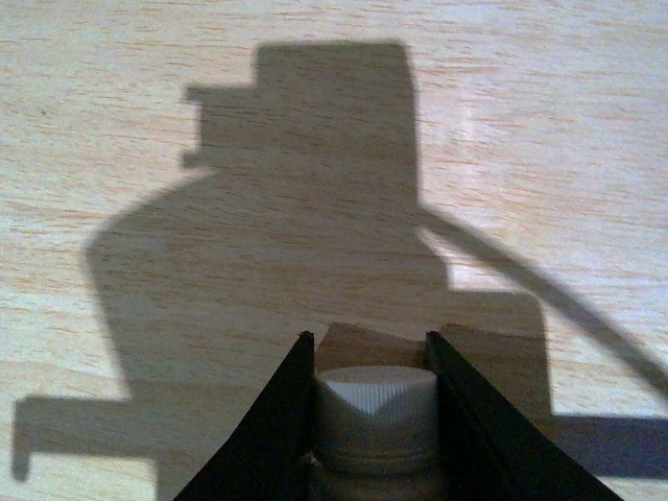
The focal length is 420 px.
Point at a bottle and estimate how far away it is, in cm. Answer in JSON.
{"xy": [377, 420], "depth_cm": 8.0}
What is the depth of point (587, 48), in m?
0.106
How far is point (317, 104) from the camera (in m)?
0.114
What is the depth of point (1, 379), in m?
0.117
